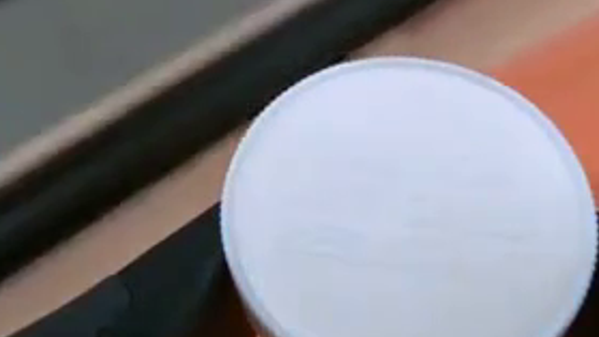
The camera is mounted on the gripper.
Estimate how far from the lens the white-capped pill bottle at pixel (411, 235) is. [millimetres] I'd say 82 millimetres.
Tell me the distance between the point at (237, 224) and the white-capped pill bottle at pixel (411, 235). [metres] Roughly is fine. Just about 0.02 metres.
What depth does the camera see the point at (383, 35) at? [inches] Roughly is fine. I'd estimate 11 inches.
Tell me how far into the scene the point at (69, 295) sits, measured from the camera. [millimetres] Maybe 220 millimetres.
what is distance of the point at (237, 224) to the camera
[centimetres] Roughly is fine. 8 centimetres.
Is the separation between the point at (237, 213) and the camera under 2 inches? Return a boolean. false
